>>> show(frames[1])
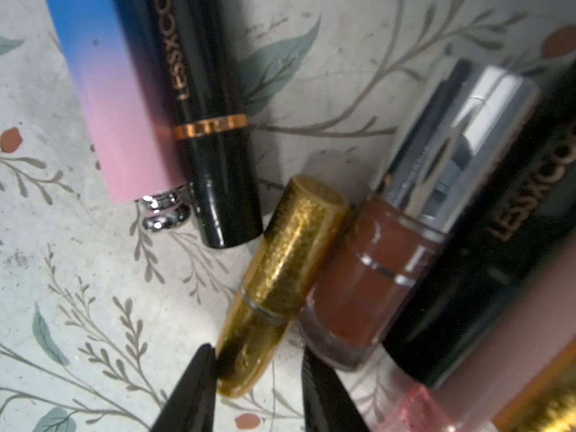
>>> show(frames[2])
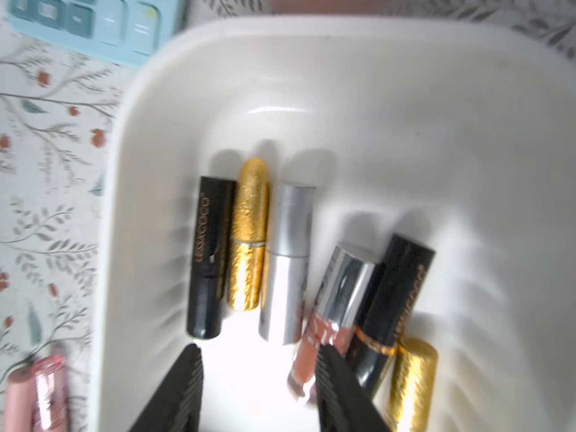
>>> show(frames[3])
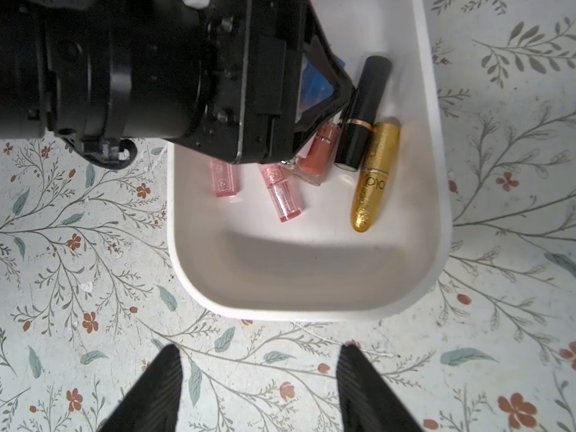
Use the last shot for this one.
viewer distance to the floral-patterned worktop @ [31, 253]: 29.7 centimeters
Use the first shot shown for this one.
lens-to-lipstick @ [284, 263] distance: 8.2 centimeters
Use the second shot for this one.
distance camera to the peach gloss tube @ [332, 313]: 14.8 centimeters
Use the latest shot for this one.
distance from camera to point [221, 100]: 12.1 centimeters
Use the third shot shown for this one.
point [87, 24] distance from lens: 8.9 centimeters
